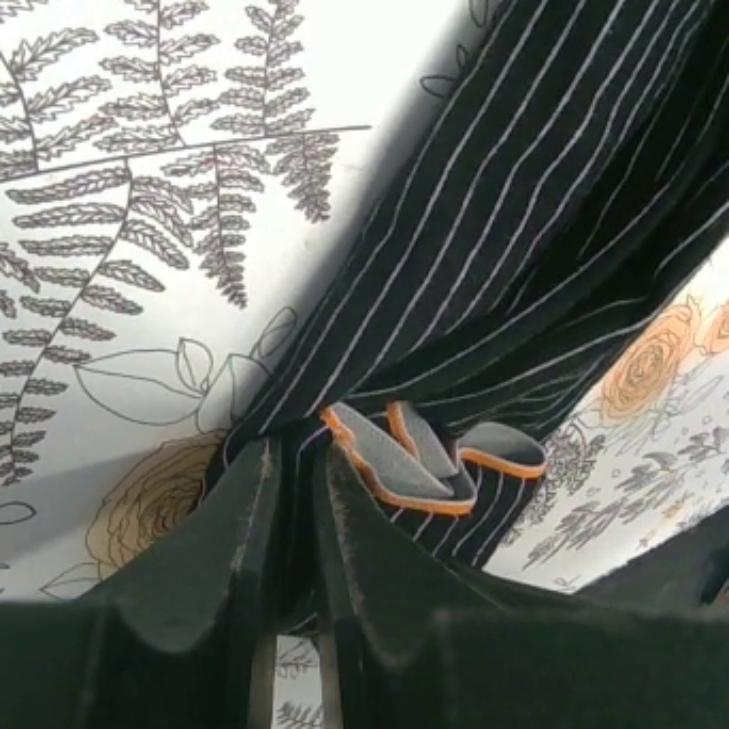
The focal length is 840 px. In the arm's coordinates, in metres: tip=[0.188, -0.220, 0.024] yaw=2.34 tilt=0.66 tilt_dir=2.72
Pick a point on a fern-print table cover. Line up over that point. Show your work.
Fern-print table cover: at (18, 137)
Going straight down, the gripper lands at: (295, 460)
Gap right in the image ≈ -0.033 m
Gap up in the image ≈ 0.065 m
Image right, in the arm's axes = (cos(yaw), sin(yaw)) = (cos(2.34), sin(2.34)) = (-0.696, 0.718)
Image up, in the arm's axes = (-sin(yaw), cos(yaw)) = (-0.718, -0.696)
Move = gap right · image right + gap up · image up = -0.033 · (-0.696, 0.718) + 0.065 · (-0.718, -0.696) = (-0.024, -0.069) m
Target = tip + move = (0.188, -0.220) + (-0.024, -0.069) = (0.164, -0.289) m
Length of the move = √((-0.024)² + (-0.069)²) = 0.073 m
Already lined up (within 0.02 m)? 0.073 ≥ 0.02, so no
